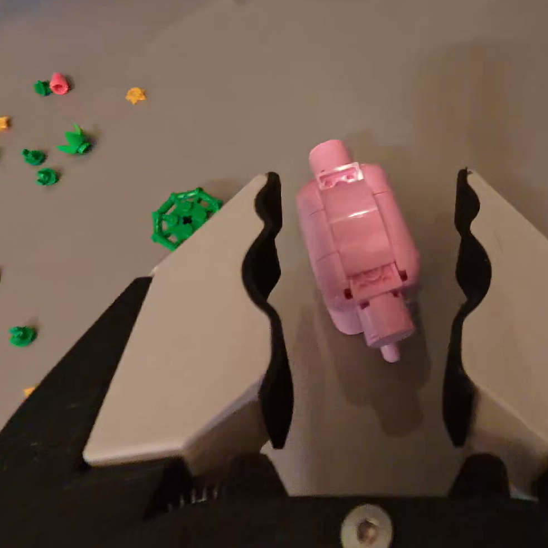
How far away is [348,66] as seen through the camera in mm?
226

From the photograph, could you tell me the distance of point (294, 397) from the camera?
179 mm

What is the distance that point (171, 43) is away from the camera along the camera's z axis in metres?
0.256

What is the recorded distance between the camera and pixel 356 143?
0.209 m

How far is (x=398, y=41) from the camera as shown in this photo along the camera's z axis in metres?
0.224

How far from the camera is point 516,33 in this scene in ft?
0.685

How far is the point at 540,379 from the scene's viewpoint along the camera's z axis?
0.217 feet
